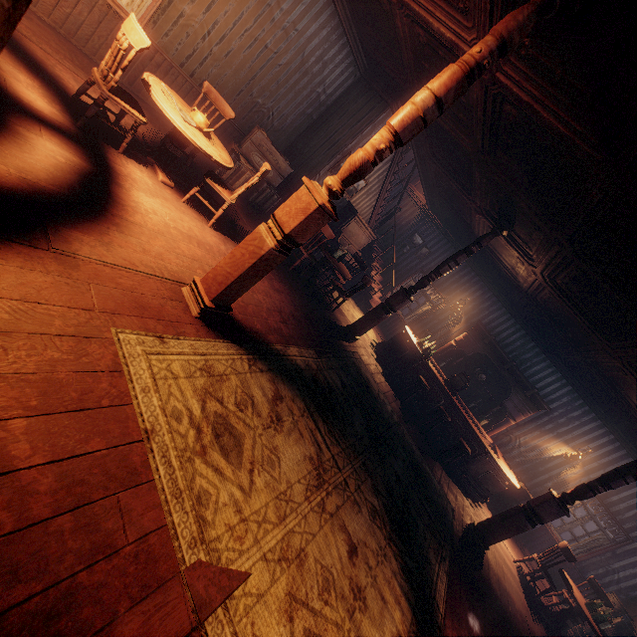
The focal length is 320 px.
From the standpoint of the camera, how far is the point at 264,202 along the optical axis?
7.72 metres

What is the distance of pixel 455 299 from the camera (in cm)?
1109

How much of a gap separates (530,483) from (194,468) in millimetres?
11101

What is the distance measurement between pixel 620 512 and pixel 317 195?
39.3ft

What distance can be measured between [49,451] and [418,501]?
15.6 feet

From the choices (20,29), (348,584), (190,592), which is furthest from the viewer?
(20,29)

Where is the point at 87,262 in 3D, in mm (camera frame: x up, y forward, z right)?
(432, 2447, -1778)

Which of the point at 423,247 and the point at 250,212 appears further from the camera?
the point at 423,247

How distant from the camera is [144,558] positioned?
1596mm

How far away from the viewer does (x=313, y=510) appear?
109 inches

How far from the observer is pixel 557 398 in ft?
31.3

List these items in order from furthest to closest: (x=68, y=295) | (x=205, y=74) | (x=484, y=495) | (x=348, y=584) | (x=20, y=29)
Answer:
(x=484, y=495) > (x=205, y=74) > (x=20, y=29) > (x=348, y=584) > (x=68, y=295)

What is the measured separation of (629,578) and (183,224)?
13559mm

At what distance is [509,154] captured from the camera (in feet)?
14.9

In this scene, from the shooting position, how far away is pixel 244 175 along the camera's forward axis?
6.67 meters

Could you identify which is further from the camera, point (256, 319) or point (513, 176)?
point (513, 176)

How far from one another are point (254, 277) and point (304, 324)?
2.47 m

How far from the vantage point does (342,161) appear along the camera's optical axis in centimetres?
776

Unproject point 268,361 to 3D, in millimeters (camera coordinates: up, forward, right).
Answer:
(-499, 3668, -579)

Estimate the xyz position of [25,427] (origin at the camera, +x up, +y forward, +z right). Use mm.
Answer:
(-522, 1526, -1405)

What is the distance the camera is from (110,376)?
204cm

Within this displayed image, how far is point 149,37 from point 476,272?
33.9 ft

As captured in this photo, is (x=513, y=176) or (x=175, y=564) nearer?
(x=175, y=564)
